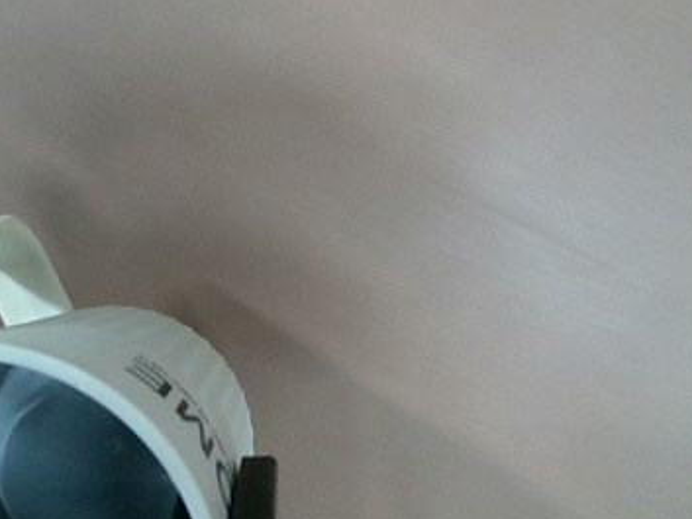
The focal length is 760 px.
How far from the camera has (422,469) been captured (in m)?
0.262

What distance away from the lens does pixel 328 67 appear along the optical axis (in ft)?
0.804

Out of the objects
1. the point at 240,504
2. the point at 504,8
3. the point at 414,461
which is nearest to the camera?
the point at 240,504

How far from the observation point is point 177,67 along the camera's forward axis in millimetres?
247

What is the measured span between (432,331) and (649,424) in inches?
2.96

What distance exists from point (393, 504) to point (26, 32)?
0.671 ft

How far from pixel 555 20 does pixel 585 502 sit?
156 millimetres

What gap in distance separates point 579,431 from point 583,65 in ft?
0.387

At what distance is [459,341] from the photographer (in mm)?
255

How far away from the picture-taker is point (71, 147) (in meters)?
0.253

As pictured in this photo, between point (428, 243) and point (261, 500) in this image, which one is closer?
point (261, 500)

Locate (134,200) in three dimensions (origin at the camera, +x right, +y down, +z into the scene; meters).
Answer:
(-0.073, -0.020, 0.255)

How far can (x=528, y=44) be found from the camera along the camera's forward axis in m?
0.241

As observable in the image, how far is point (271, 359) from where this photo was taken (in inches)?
10.20

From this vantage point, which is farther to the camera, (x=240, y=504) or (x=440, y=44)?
(x=440, y=44)

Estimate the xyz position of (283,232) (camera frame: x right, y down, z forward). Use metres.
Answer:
(-0.021, -0.009, 0.253)

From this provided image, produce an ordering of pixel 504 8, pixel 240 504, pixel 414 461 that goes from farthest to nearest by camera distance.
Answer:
1. pixel 414 461
2. pixel 504 8
3. pixel 240 504

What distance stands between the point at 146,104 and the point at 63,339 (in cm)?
12.7

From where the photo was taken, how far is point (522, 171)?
0.246 metres

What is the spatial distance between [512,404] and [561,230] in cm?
5.9

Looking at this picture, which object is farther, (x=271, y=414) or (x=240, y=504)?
(x=271, y=414)

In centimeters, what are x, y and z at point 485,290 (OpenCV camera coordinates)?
(4.5, 1.0, 25.2)

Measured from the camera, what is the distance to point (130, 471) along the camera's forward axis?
21.0 centimetres
